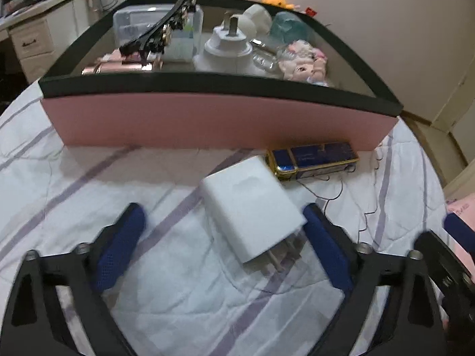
distance from camera to the white charger seen at 249,204 (mm)	102
the white charger seen at 249,204 width, estimated (mm)	41
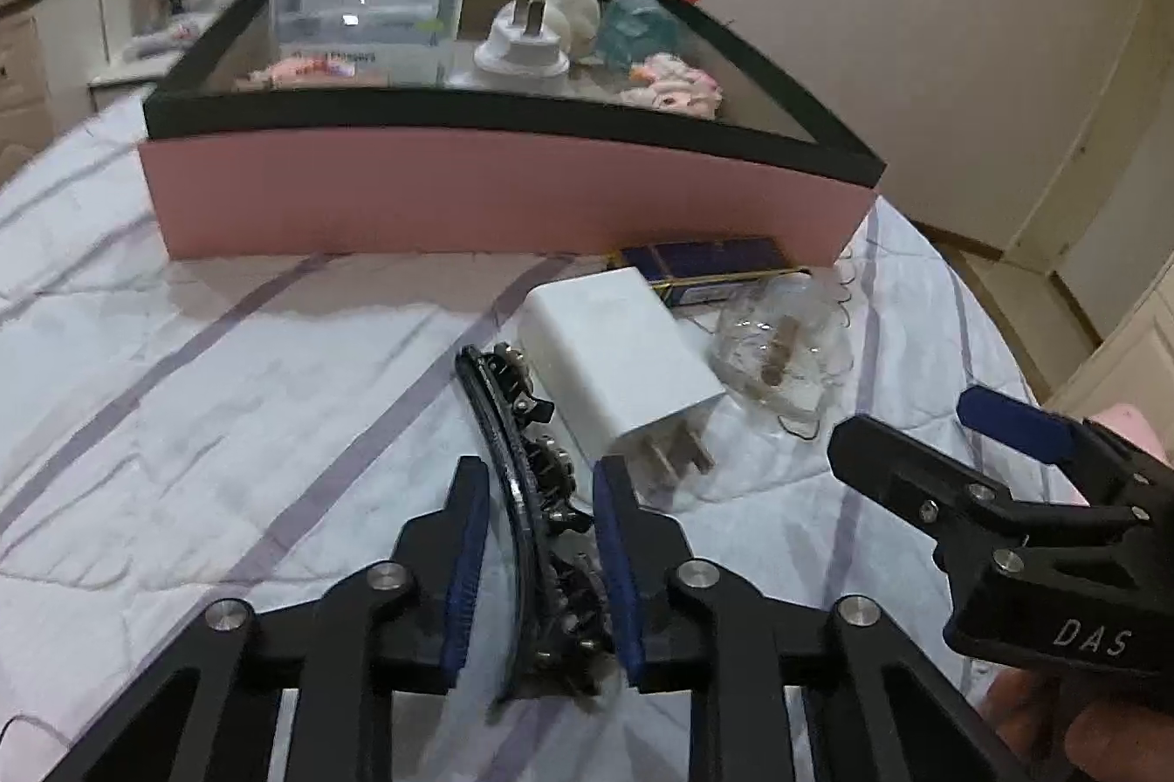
distance from camera to the white plug adapter seen at 607,353 (mm)	139
the white plug adapter seen at 607,353 width, estimated (mm)	40
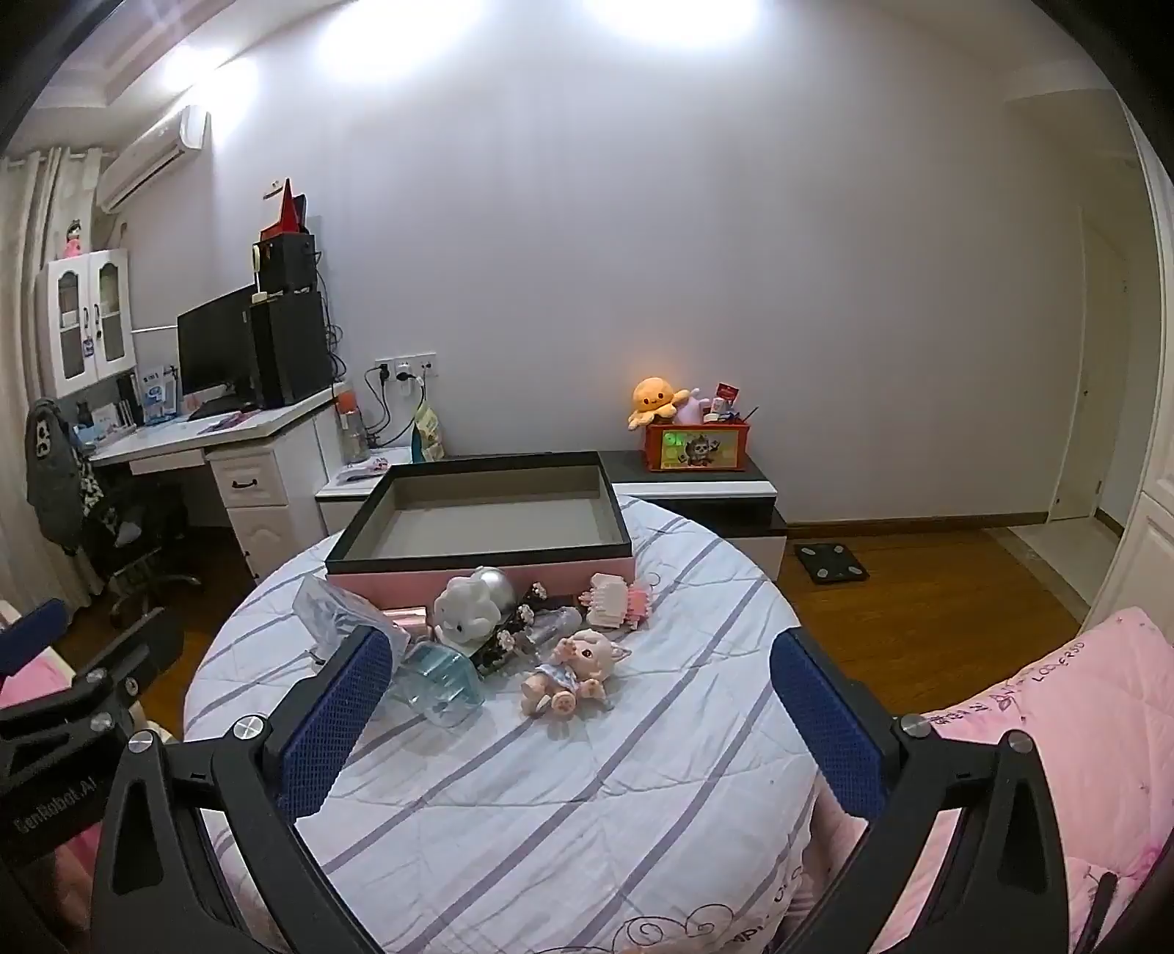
distance from camera to the orange toy crate seen at 670,445 (mm)	1410
the orange toy crate seen at 670,445 width, estimated (mm)	144
